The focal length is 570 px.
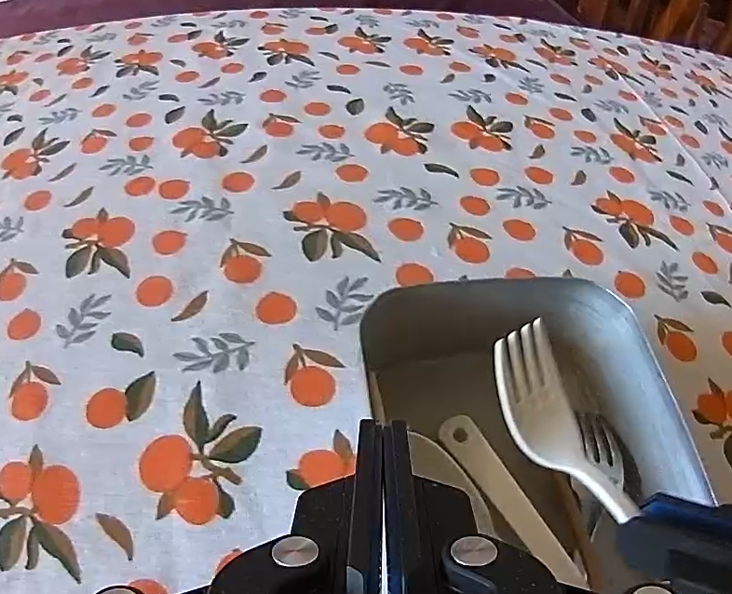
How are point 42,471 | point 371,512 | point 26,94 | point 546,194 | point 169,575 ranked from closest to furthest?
point 371,512 < point 169,575 < point 42,471 < point 546,194 < point 26,94

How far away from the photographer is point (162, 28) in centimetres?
52.5

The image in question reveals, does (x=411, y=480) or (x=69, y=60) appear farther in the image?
(x=69, y=60)

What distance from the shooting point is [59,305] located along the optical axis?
0.914ft

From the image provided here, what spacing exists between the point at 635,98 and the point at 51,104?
1.779ft

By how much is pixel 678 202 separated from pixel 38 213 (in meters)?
0.45

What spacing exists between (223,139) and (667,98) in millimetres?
441

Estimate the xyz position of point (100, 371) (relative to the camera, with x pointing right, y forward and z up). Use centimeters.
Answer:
(-12.8, 25.4, -3.6)

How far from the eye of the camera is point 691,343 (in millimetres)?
293

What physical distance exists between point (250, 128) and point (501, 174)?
0.18 metres

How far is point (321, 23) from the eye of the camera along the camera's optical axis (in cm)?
54.4

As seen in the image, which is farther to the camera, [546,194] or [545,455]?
[546,194]

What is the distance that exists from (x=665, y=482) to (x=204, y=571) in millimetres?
187

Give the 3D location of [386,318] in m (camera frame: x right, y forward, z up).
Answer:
(0.008, 0.234, -0.009)

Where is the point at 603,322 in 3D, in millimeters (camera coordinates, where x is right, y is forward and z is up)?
(108, 246, -12)

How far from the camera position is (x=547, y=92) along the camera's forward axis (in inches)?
18.82

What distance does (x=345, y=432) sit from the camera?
24.5 centimetres

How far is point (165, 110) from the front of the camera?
413 mm

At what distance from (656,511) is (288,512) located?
140mm

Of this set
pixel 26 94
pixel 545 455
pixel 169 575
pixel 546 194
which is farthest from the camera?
pixel 26 94

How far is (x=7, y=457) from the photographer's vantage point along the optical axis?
218mm

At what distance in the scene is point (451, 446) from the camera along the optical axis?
0.24m
